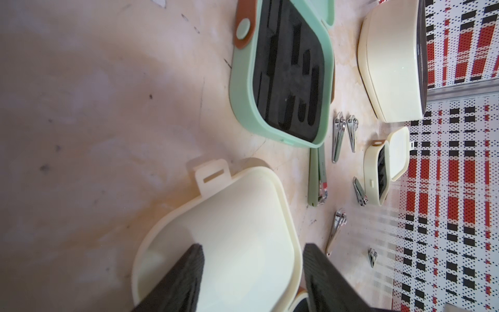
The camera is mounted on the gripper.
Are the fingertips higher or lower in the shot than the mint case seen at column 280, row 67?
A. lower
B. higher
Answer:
A
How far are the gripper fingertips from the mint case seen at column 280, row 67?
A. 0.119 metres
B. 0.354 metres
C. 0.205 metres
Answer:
A
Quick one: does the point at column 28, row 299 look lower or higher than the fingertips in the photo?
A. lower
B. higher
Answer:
A
